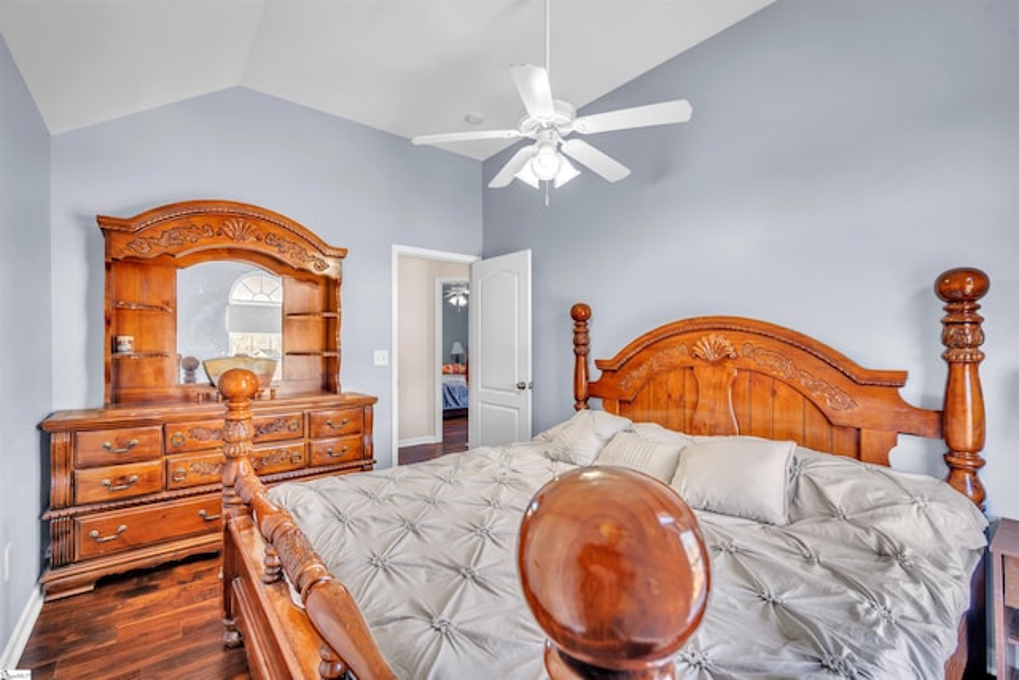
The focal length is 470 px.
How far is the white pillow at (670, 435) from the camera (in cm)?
246.7
